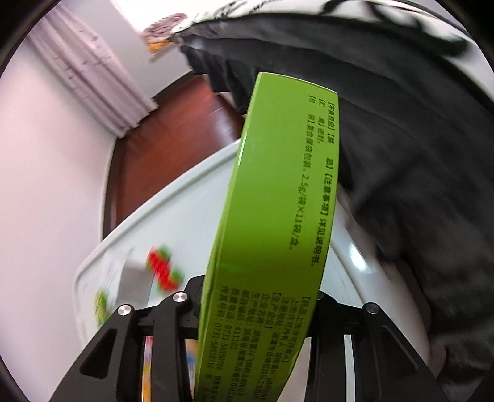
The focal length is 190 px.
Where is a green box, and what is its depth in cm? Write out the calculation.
Pixel: (272, 235)
Edge pixels: (216, 232), (326, 259)
Apparent size = √((326 − 216)² + (259 − 232)²) = 113 px
Real size ≈ 3.7 cm
Depth = focal length × real size ÷ apparent size = 190 × 3.7 ÷ 113 = 6.2 cm
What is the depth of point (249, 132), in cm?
6.1
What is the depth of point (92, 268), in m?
0.321
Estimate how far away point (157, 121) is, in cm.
127.0
